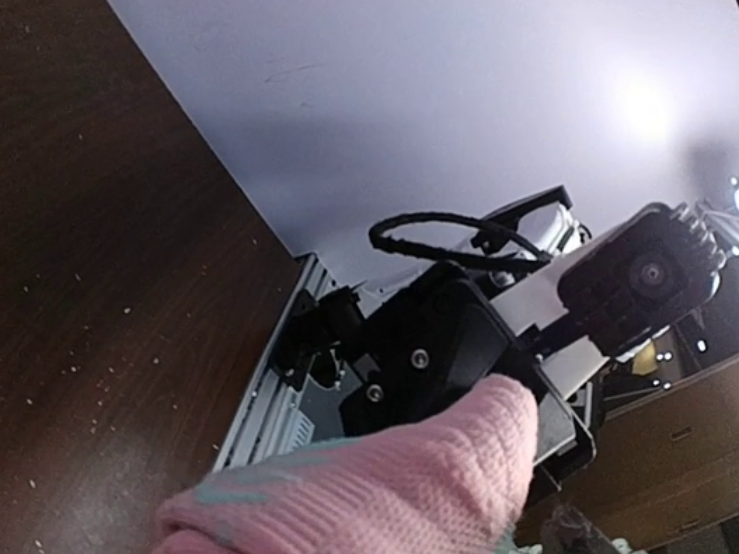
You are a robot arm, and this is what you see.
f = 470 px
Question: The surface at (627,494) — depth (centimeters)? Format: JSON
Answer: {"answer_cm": 233.5}

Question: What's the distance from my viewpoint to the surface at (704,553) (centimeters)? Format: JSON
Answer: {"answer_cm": 323.6}

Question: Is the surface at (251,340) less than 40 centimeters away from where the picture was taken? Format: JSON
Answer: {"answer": false}

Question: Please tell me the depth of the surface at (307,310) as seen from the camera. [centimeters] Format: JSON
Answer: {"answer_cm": 79.3}

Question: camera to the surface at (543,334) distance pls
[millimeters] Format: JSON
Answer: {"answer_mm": 174}

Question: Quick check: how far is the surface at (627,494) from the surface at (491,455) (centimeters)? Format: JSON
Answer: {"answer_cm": 299.8}

